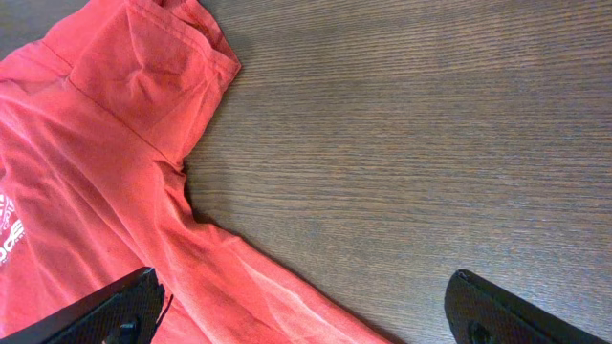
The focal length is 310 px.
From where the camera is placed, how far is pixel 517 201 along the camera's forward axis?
197 mm

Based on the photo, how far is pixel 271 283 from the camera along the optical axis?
9.37 inches

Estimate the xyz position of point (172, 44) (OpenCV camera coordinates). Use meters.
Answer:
(-0.111, -0.107, 0.261)

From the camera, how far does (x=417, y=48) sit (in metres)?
0.219

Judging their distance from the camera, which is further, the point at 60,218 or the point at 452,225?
the point at 60,218

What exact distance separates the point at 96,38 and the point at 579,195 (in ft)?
1.313

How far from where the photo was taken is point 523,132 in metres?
0.198

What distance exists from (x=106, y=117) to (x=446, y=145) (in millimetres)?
288

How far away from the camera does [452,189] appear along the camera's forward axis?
0.208 metres

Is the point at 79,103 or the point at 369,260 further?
the point at 79,103

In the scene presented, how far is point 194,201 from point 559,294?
26.7 centimetres

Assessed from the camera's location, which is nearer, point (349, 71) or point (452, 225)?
point (452, 225)

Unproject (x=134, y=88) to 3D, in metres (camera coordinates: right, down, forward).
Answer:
(-0.150, -0.074, 0.275)

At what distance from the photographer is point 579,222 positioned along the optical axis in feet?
0.612

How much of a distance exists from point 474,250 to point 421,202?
0.045 meters

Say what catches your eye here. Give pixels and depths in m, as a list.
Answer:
- sleeve (153, 67): 0.267 m

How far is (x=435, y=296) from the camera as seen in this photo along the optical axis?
8.18 inches

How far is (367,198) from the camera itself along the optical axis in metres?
0.224
